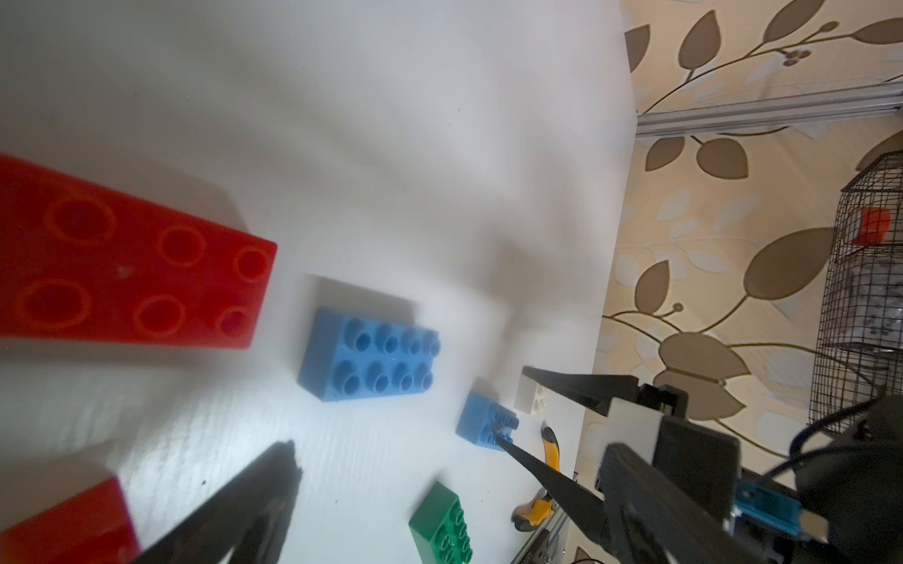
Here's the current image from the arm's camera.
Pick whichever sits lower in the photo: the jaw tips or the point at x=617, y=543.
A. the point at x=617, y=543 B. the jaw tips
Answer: A
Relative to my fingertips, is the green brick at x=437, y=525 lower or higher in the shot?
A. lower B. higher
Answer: A
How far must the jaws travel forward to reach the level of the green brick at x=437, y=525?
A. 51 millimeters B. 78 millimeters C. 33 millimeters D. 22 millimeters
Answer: A
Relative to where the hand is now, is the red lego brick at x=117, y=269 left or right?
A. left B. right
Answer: A
